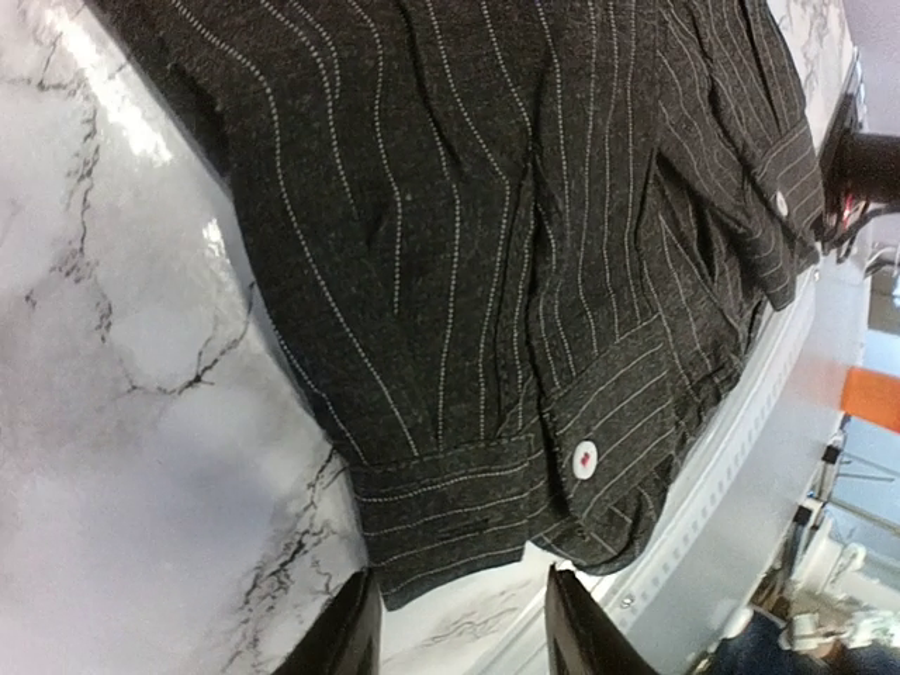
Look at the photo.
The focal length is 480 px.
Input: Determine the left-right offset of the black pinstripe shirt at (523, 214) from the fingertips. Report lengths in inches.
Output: right 0.5 in
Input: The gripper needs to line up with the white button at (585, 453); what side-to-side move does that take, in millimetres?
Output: right 36 mm
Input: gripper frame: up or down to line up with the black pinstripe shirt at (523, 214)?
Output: up
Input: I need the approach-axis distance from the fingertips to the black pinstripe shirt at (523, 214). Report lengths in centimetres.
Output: 4.5 cm
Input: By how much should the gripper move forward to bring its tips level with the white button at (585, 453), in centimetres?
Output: 4.6 cm
